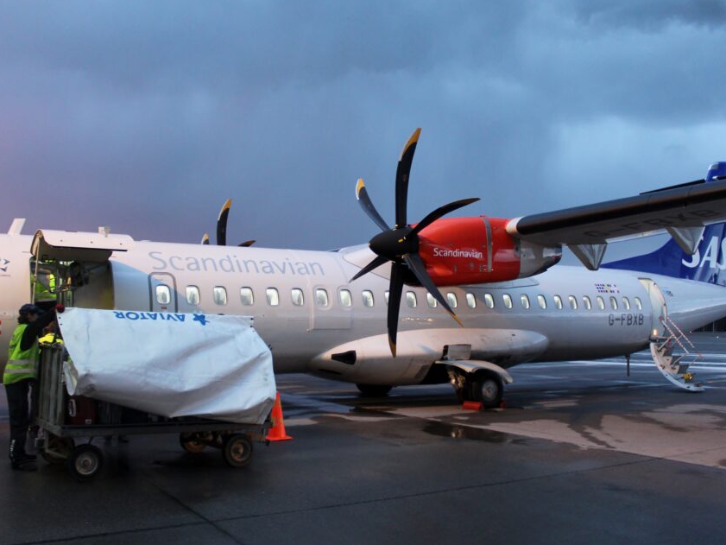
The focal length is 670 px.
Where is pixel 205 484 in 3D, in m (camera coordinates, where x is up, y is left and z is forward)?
(-2.21, 1.65, 7.04)

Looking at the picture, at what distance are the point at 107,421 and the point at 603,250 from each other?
37.7ft

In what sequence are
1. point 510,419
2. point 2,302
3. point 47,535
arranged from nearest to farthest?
point 47,535, point 2,302, point 510,419

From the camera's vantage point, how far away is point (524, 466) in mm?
8003

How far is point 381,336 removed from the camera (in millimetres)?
13776

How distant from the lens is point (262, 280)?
12.8m

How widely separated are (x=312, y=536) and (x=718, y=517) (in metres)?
3.59

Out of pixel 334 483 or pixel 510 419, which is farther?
pixel 510 419

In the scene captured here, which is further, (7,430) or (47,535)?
(7,430)

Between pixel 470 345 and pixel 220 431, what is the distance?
781cm

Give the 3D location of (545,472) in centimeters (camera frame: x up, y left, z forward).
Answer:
(-229, -208, 769)

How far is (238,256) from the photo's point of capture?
13.0 metres

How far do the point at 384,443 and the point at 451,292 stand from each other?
6004mm

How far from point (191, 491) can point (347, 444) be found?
10.1 ft

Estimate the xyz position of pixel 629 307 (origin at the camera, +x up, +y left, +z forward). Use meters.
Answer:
(-0.96, -7.24, 18.23)

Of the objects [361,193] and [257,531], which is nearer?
[257,531]

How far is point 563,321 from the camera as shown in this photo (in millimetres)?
16657

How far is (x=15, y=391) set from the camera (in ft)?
25.0

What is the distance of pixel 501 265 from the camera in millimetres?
13964

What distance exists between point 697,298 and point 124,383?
58.2ft

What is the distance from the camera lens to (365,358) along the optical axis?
13.3 meters

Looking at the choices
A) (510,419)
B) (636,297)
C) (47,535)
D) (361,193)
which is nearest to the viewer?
(47,535)

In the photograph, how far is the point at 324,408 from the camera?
1362cm
